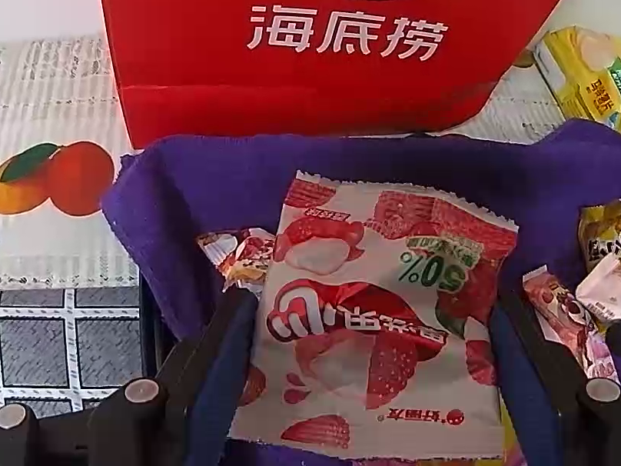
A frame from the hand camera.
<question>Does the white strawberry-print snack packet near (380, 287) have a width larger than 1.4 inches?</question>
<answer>yes</answer>
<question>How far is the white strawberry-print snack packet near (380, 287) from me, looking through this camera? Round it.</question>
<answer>11 centimeters</answer>
